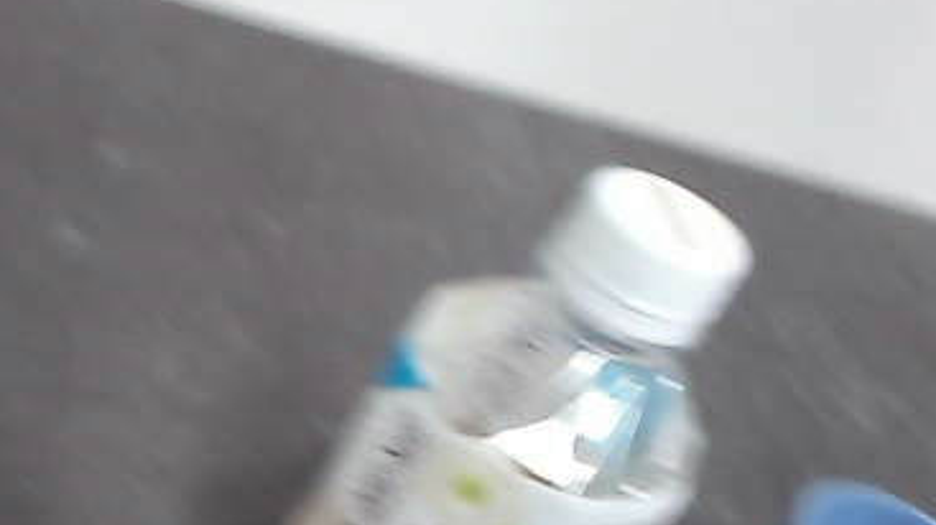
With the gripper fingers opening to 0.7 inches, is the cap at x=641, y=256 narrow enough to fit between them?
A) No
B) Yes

A)

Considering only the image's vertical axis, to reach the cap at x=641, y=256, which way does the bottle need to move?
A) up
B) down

A)

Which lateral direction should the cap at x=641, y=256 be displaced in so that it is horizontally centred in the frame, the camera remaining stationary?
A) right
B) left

B)

